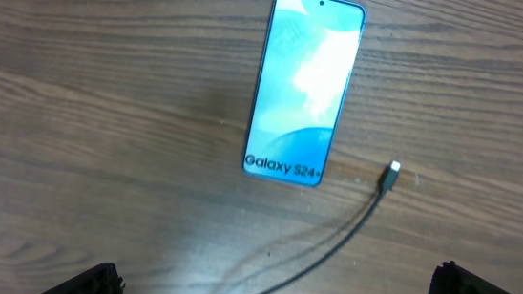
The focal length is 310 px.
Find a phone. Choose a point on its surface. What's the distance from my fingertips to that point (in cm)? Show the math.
Where the fingertips would meet: at (267, 282), depth ≈ 9.5 cm
Phone: at (315, 28), depth ≈ 25.0 cm
Ahead = object depth − fingertip depth = 25.0 − 9.5 = 15.5 cm
Right of the fingertips ≈ 3.7 cm
Down from the fingertips ≈ -15.0 cm
Straight-line distance = √(ahead² + right² + down²) = √(15.5² + 3.7² + (-15.0)²) = 21.9 cm
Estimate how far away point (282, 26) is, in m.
0.250
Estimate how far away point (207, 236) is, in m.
0.311
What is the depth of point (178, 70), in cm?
26.6
